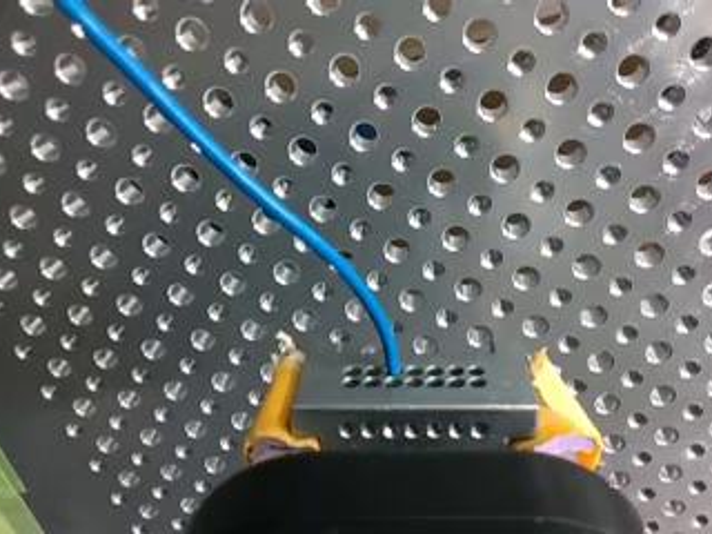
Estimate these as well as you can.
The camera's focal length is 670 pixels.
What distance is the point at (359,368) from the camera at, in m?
about 0.122 m
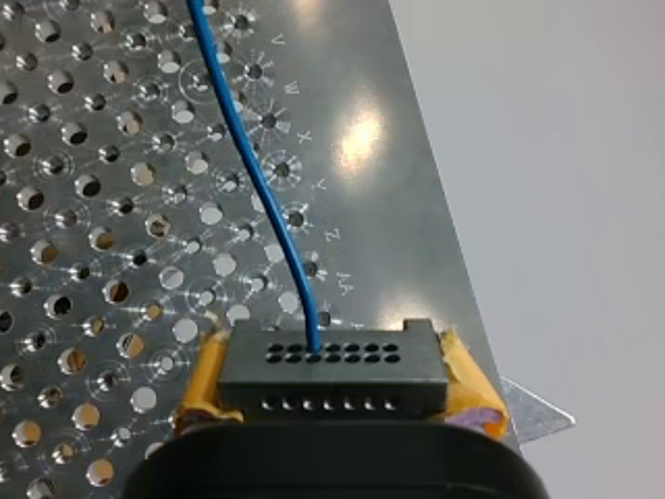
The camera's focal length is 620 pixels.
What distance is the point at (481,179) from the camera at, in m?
about 0.275 m
